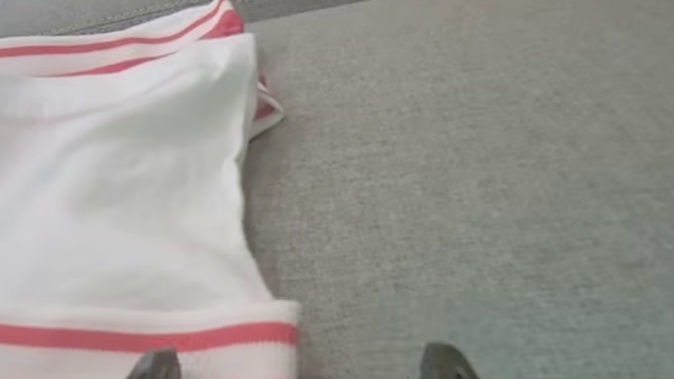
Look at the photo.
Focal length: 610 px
Q: How far does the camera sit from the surface at (409,293), in centimeters?
A: approx. 12.9 cm
Q: Is the surface at (587,267) nearer the camera than the surface at (317,96), or is it the reverse?
A: the surface at (587,267)
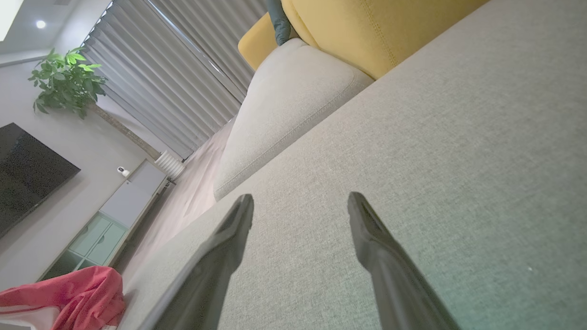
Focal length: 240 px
Q: How far does the camera sit from the surface at (353,111), in centimeters?
A: approx. 34.7 cm
Q: Is the surface at (513,243) nearer the camera than the surface at (155,43), or is it the reverse?
A: the surface at (513,243)
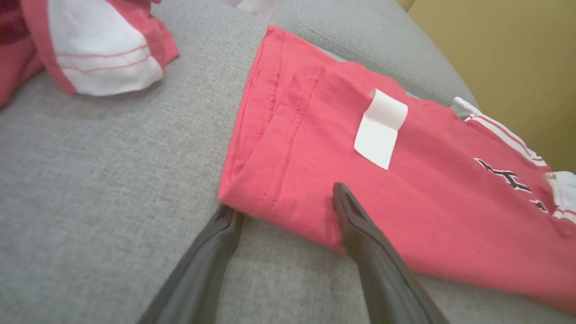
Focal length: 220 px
Q: How far does the camera sit from the surface at (134,40), in centimeters?
A: approx. 10.1 cm
Q: Is the surface at (209,37) nearer the camera than the surface at (348,142), or is it the reverse?
A: the surface at (348,142)
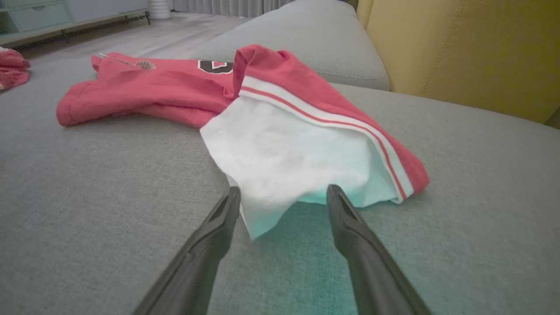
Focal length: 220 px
Q: How far does the camera sit from the surface at (491,40), in centimeters?
A: approx. 35.7 cm
Q: Is the surface at (85,224) nearer the camera than the surface at (67,95), or is it the reverse?
A: the surface at (85,224)
